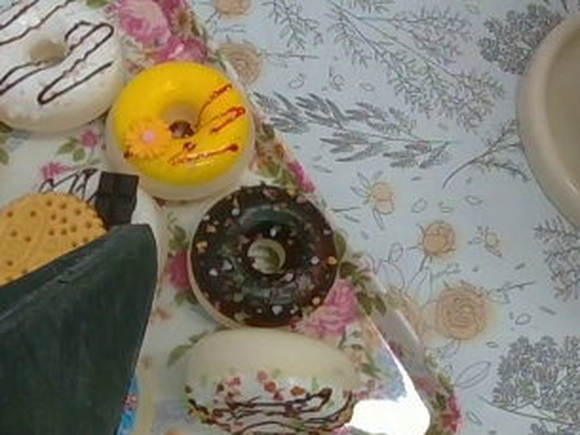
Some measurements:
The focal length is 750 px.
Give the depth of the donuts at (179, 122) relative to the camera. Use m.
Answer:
0.358 m
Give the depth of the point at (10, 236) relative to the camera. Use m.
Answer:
0.314 m
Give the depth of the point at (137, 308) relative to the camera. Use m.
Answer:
0.146 m
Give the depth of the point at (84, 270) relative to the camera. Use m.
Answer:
0.122 m
